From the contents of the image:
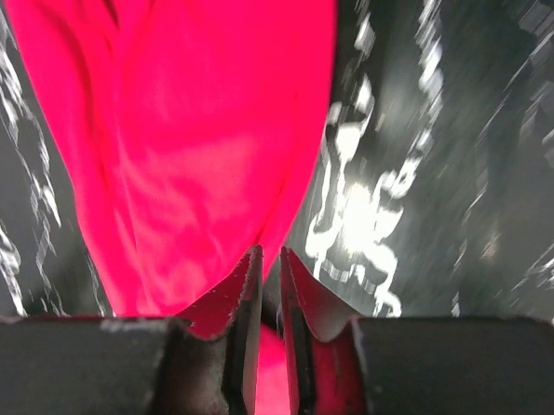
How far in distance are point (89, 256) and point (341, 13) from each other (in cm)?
26.9

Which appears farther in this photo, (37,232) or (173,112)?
(37,232)

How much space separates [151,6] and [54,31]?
0.211 feet

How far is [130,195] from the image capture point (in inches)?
10.42

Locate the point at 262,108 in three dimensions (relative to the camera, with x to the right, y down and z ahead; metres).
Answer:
(-0.009, -0.062, 0.229)

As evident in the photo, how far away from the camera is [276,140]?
0.234 m

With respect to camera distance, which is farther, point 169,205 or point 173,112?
point 169,205

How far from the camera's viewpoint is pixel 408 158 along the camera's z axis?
0.747 ft

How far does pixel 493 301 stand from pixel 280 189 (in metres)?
0.169

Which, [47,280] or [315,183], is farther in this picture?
[47,280]

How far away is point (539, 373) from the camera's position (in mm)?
31

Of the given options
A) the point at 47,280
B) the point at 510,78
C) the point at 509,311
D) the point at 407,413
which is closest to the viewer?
the point at 407,413

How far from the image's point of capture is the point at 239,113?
9.15 inches

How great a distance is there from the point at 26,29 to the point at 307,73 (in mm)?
176

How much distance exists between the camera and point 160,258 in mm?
281

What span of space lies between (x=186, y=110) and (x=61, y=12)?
0.092 meters

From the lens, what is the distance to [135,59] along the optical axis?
0.226m

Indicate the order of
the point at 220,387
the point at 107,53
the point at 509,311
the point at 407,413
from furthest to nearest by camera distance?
the point at 509,311
the point at 107,53
the point at 220,387
the point at 407,413

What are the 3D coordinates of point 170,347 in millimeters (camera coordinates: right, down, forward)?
(-11, 15, 38)

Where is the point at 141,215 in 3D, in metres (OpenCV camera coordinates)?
(-0.101, 0.006, 0.270)

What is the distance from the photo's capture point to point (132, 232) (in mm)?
280

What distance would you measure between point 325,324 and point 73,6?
0.791 feet

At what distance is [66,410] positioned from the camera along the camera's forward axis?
0.029m
